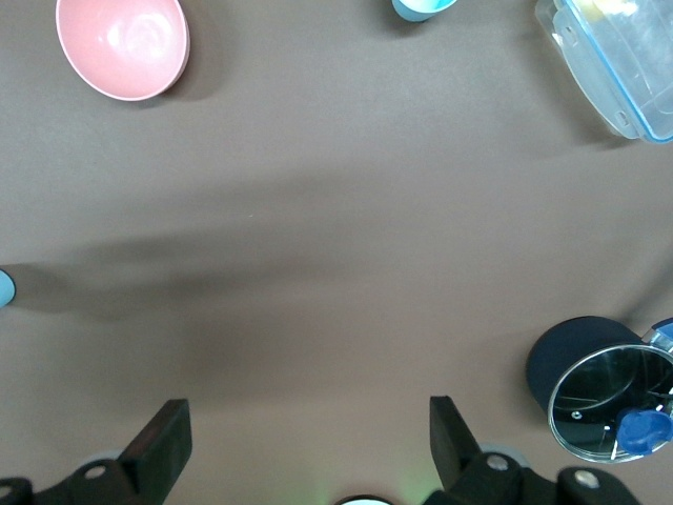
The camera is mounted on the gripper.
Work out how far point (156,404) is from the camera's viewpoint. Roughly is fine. ~25 inches
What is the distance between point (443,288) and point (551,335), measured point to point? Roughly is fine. ~6 inches
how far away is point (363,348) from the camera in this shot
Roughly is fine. ~23 inches
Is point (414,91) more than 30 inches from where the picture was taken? no
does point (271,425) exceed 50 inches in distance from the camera no
